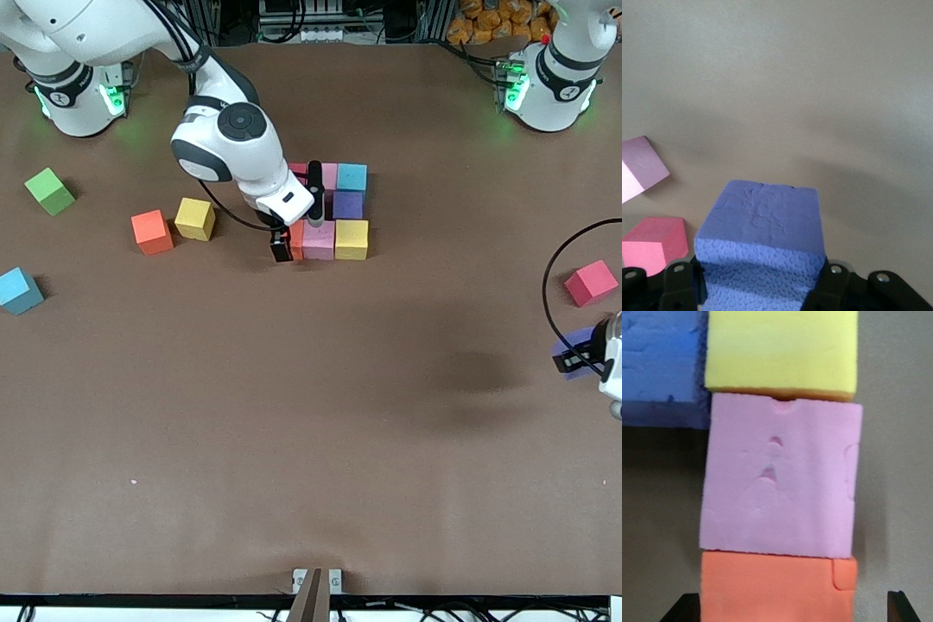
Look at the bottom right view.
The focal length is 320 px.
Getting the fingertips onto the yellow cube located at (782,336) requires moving 0 cm to the left, 12 cm up and 3 cm back.
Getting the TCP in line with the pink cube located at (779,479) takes 0 cm to the left and 6 cm up.
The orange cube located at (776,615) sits 12 cm from the camera.
